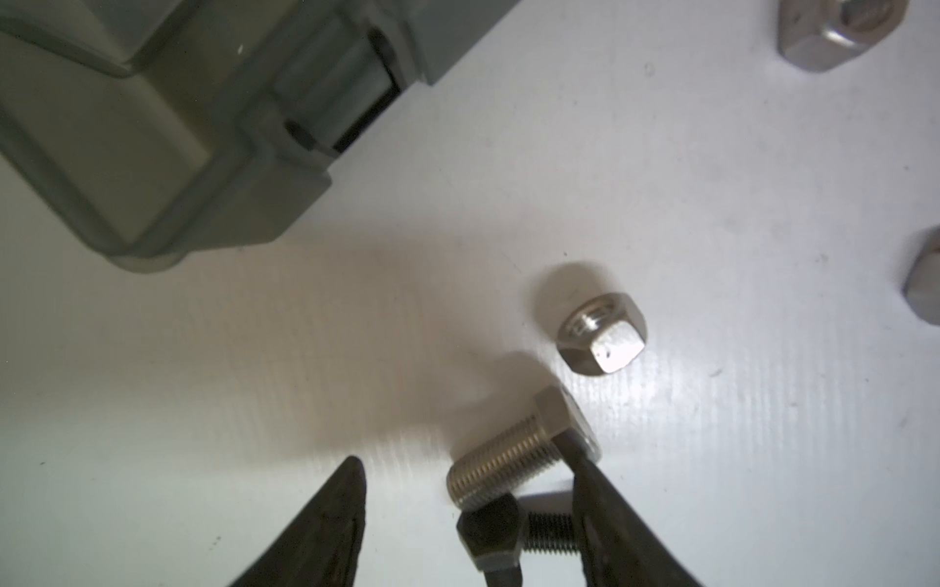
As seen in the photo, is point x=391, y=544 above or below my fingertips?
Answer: below
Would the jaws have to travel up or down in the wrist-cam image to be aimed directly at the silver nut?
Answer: up
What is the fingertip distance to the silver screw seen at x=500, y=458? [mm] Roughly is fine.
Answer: 20 millimeters
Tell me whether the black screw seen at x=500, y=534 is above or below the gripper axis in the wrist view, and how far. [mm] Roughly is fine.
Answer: 26 millimeters down
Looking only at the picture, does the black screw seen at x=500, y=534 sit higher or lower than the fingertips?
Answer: lower
